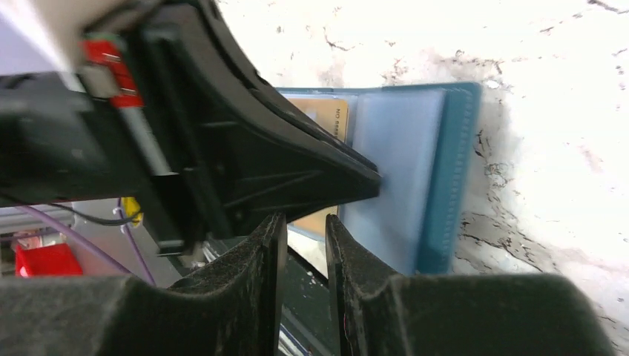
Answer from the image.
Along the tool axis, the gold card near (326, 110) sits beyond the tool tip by 3.2 inches.
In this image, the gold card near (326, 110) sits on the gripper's right.
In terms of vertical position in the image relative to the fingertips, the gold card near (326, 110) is further up.
